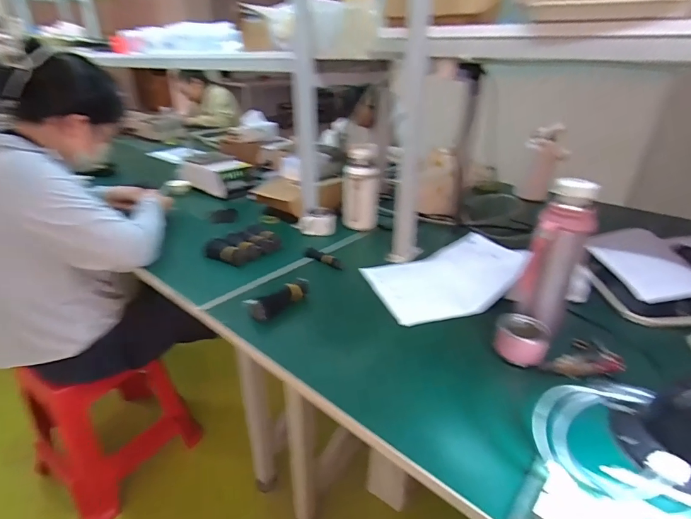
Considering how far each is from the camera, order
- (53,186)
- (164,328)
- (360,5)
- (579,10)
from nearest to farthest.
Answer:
(579,10) → (53,186) → (360,5) → (164,328)

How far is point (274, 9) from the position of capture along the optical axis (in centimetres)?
107.1

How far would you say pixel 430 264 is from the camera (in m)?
0.876

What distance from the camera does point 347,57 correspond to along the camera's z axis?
97.1 cm

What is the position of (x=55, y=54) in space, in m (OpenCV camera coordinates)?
(-0.629, -0.444, 0.846)

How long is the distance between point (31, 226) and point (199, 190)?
0.621 metres

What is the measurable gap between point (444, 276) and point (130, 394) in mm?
1346

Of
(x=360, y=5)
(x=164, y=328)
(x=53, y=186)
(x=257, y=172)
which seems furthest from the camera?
(x=257, y=172)

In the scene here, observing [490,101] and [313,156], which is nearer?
[490,101]

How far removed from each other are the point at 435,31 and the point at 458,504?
745 millimetres

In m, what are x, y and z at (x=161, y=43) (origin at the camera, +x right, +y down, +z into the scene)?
(-0.721, -0.847, 1.532)

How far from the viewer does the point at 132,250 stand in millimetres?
880

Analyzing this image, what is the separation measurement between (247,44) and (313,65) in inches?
13.28

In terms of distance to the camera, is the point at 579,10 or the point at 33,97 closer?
the point at 579,10

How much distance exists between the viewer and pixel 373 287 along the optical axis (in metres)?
0.813

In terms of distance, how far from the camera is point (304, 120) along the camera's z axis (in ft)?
3.261

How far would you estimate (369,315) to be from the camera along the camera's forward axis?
2.406 ft

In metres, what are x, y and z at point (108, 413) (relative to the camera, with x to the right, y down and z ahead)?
(-0.904, 0.589, 1.488)

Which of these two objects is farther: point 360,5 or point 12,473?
point 12,473

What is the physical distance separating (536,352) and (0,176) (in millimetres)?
1035

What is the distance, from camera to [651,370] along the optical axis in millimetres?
622

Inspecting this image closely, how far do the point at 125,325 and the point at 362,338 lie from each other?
26.89 inches

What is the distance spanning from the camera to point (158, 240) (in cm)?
94.6
